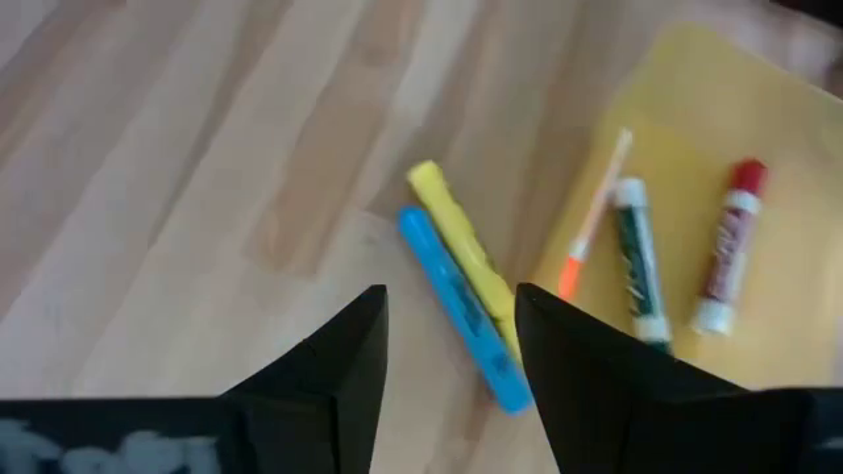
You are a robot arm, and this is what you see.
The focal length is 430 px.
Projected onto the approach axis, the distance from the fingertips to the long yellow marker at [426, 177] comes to 13.6 cm.
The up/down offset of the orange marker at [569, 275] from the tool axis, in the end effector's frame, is 4.6 cm down.
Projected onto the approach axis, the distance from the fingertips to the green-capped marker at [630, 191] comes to 14.6 cm.
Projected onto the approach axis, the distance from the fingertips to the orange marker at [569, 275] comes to 11.4 cm.
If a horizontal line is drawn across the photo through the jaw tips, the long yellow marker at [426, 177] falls above it.
